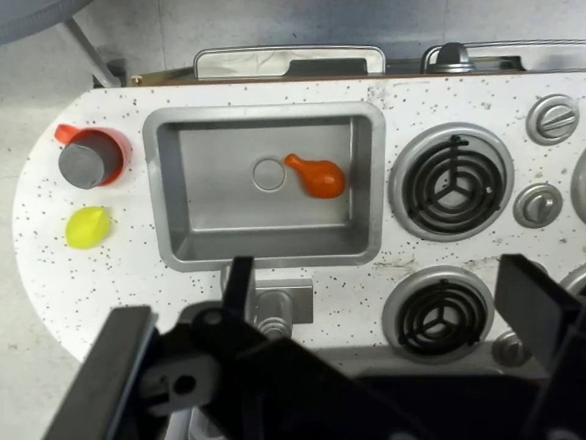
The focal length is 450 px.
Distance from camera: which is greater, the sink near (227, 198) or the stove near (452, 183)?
sink
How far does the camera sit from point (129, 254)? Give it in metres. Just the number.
0.532
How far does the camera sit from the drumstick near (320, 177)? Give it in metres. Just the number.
0.512
